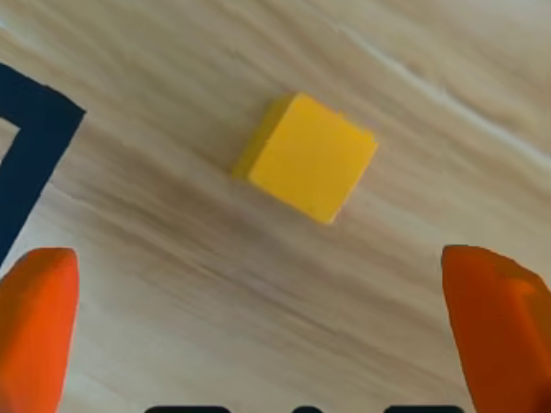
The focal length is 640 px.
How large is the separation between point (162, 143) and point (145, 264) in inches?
2.10

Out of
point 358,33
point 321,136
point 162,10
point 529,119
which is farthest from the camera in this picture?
point 529,119

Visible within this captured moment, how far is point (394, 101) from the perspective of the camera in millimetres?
294

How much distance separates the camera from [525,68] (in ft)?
1.008

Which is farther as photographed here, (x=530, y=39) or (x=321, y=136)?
(x=530, y=39)

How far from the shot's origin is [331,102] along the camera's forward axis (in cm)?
28.7

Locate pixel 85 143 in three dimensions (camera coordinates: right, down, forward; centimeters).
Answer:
(-8.0, -2.6, 26.4)

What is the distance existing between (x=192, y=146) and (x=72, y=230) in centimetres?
6.3

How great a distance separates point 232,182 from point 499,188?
0.425 feet

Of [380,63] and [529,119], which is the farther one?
[529,119]

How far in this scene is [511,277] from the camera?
12.7cm

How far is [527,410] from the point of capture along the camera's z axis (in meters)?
0.110

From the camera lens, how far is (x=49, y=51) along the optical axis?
0.257m

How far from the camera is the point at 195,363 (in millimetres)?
284

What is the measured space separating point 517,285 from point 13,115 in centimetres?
20.9

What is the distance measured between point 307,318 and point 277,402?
0.042m

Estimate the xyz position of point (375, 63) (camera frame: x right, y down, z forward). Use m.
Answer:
(0.044, -0.063, 0.290)

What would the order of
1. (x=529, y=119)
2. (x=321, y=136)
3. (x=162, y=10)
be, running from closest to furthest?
(x=321, y=136) < (x=162, y=10) < (x=529, y=119)

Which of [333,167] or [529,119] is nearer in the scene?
[333,167]

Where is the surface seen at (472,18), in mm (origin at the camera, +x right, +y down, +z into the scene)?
(89, -85, 298)

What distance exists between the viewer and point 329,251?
0.963 ft

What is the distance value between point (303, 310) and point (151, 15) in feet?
0.478

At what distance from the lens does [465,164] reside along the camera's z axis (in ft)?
1.000
